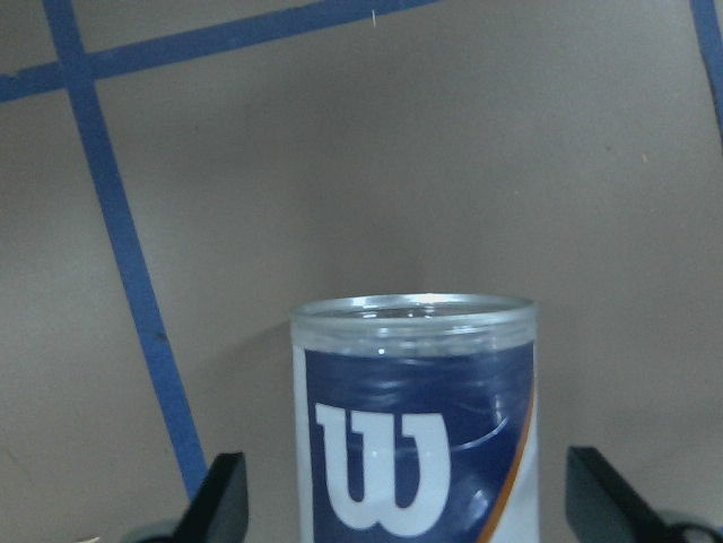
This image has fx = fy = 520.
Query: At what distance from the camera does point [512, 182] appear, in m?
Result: roughly 0.203 metres
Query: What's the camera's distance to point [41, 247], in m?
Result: roughly 0.189 metres
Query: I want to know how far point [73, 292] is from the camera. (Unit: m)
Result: roughly 0.191 metres
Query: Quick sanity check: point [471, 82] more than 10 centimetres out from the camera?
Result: yes
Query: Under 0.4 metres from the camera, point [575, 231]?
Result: yes
